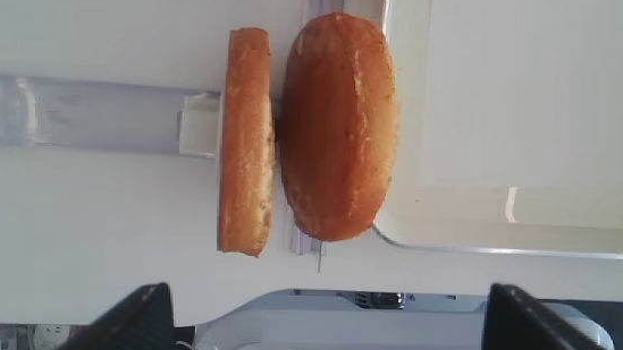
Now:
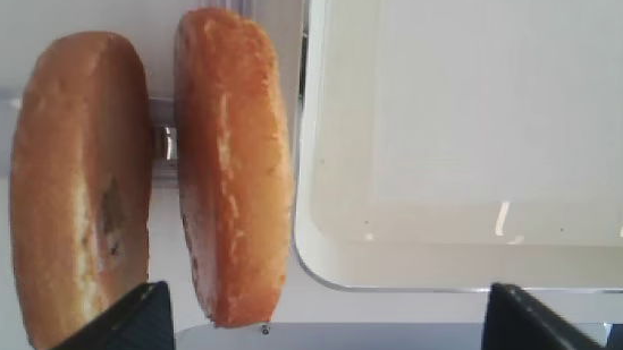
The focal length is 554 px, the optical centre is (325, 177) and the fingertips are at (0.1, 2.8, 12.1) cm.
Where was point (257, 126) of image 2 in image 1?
[377, 70]
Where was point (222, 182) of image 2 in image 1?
[357, 104]
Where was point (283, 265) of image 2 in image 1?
[391, 168]
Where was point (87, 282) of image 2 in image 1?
[268, 168]
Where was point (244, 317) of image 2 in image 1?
[358, 214]
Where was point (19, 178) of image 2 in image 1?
[232, 96]
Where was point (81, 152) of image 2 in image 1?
[268, 83]
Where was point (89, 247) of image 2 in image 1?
[269, 145]
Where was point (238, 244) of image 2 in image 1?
[365, 147]
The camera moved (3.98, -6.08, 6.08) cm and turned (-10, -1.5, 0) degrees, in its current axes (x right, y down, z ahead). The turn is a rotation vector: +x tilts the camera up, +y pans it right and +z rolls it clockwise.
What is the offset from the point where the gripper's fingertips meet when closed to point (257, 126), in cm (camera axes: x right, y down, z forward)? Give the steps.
In image 1: (377, 70)
Lens distortion: small
Corrected for the turn = (377, 70) rotated by (10, 1.5, 0) degrees = (395, -35)
Parallax in y = -35 − 126 = -161 px
Pixels from centre = -35 − 177 = -212 px
Depth = (focal length × move down − pixels from centre × move ahead) / parallax = (554 × (-6.08) − (-212) × 6.08) / (-161) = (-3368.32 − (-1288.96)) / (-161) = -2079.36 / (-161) = 12.9 cm
Right of the camera = (x − centre x) × depth / focal length = (257 − 325) × 12.9 / 554 = -1.6 cm
Down from the camera = (y − centre y) × depth / focal length = (126 − 177) × 12.9 / 554 = -1.2 cm
From the fingertips = (right, down, depth) − fingertips = (-1.6, -1.2, 12.9) − (0.1, 2.8, 12.1) = (-1.7, -4.0, 0.8) cm
Is that point where the fingertips would close? no
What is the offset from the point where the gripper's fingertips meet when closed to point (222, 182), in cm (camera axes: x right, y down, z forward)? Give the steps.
In image 1: (357, 104)
Lens distortion: small
Corrected for the turn = (357, 104) rotated by (10, 1.5, 0) degrees = (373, 2)
Parallax in y = 2 − 182 = -180 px
Pixels from centre = 2 − 177 = -175 px
Depth = (focal length × move down − pixels from centre × move ahead) / parallax = (554 × (-6.08) − (-175) × 6.08) / (-180) = (-3368.32 − (-1064)) / (-180) = -2304.32 / (-180) = 12.8 cm
Right of the camera = (x − centre x) × depth / focal length = (222 − 325) × 12.8 / 554 = -2.4 cm
Down from the camera = (y − centre y) × depth / focal length = (182 − 177) × 12.8 / 554 = 0.1 cm
From the fingertips = (right, down, depth) − fingertips = (-2.4, 0.1, 12.8) − (0.1, 2.8, 12.1) = (-2.5, -2.7, 0.7) cm
Is that point where the fingertips would close? no
